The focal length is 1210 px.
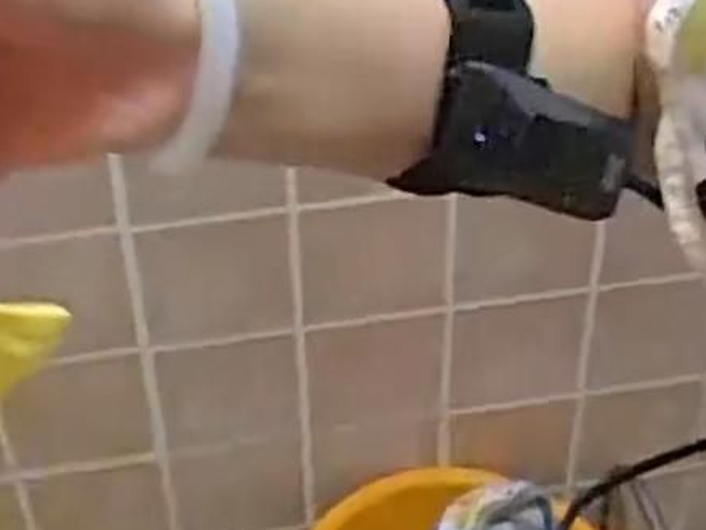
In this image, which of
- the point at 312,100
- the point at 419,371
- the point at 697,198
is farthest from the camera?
the point at 419,371

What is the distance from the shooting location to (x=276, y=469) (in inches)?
52.57

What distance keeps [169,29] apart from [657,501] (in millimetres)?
1306

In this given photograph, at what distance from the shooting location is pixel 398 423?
1.319 metres

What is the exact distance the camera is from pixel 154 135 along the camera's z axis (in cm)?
29.8

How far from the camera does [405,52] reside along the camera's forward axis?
355 mm

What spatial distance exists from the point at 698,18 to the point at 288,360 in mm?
899

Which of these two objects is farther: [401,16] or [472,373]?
[472,373]

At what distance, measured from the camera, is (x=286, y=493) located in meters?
1.365

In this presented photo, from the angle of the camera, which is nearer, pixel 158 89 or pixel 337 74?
pixel 158 89

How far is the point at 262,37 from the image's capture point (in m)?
0.308

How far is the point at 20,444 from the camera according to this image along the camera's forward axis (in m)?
1.222

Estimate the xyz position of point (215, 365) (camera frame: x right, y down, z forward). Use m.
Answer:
(-0.137, 0.099, 1.210)

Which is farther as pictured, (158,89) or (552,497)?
(552,497)

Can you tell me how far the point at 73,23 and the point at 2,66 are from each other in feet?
0.066

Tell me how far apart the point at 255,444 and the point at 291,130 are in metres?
0.990

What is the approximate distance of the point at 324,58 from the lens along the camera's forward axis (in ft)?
1.078

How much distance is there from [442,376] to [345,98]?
97.5 cm

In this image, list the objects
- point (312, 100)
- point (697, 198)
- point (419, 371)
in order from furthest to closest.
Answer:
point (419, 371) > point (697, 198) > point (312, 100)

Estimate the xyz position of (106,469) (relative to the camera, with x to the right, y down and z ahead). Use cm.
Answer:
(-25.7, 21.1, 127.1)

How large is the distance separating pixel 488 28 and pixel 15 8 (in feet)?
0.511

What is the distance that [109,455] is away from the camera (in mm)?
1259

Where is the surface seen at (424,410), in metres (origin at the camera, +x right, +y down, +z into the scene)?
(0.076, 0.154, 1.316)
